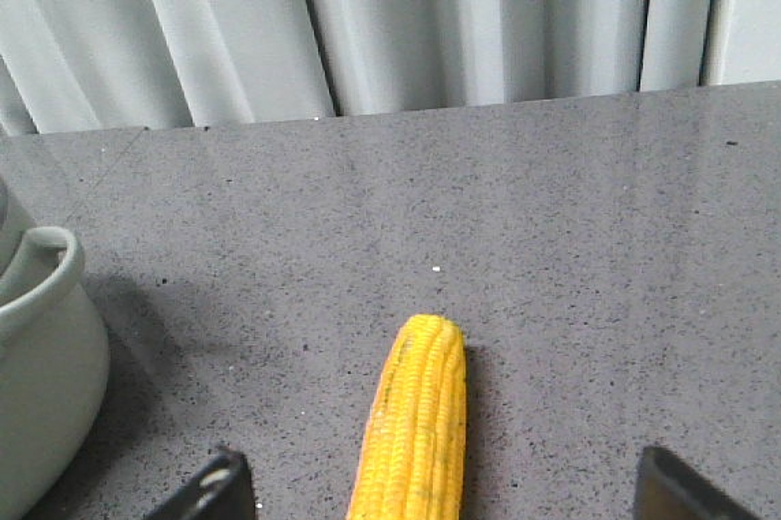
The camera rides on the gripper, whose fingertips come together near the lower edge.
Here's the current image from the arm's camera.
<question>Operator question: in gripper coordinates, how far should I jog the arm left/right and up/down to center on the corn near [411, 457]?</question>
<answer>0.5 in to the left; 3.8 in down</answer>
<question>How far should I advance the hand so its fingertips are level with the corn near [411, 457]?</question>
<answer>approx. 6.3 in</answer>
